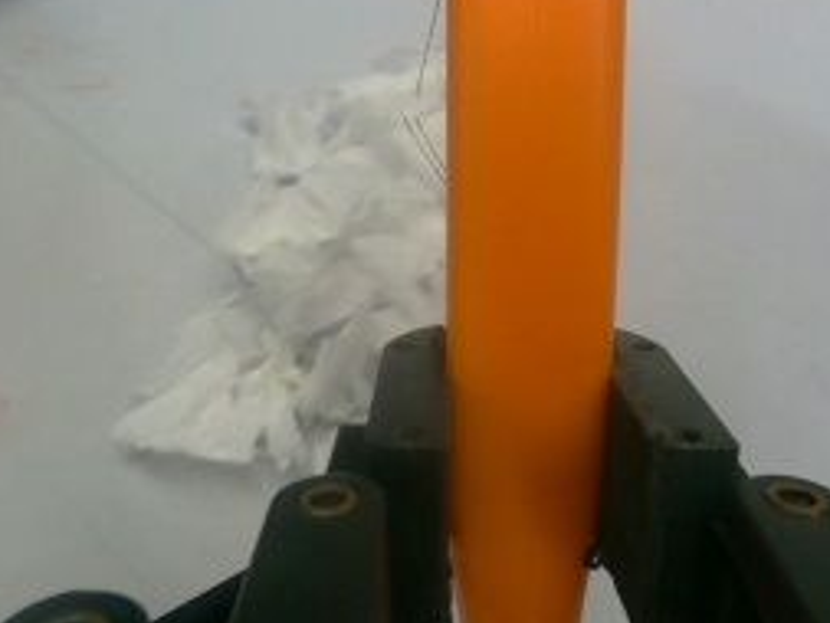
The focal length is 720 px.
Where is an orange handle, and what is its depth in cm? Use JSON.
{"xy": [536, 73], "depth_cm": 8.3}
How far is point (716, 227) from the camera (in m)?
0.236
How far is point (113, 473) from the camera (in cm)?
22.4
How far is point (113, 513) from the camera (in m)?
0.219
